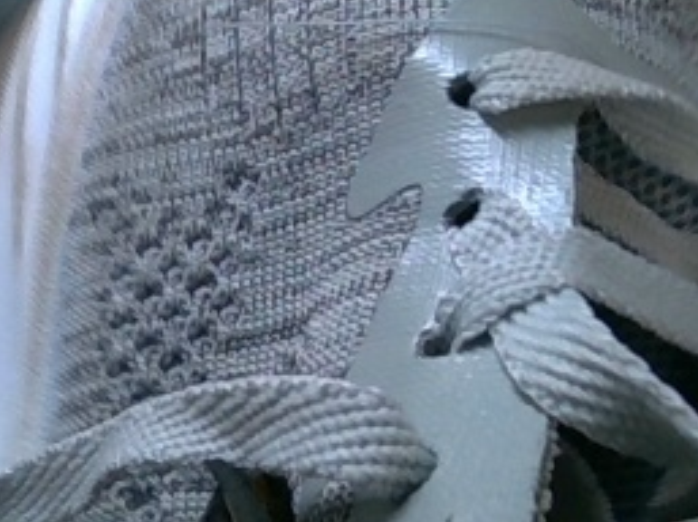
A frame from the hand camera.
farther of the spot at pixel column 460, row 333 and the spot at pixel column 23, row 319 ... The spot at pixel column 23, row 319
the spot at pixel column 438, row 161 → the spot at pixel column 23, row 319 length ... 5.9 centimeters
real distance the spot at pixel column 482, row 161 to the spot at pixel column 310, row 463 ... 3.4 centimeters
Distance (the spot at pixel column 612, row 96, the spot at pixel column 541, row 169) ... 1.0 centimeters
the spot at pixel column 482, row 161 observed depth ... 10.4 centimeters
the spot at pixel column 310, row 463 camera range ... 8.6 centimeters
the spot at pixel column 541, row 169 range from camera ... 10.0 centimeters
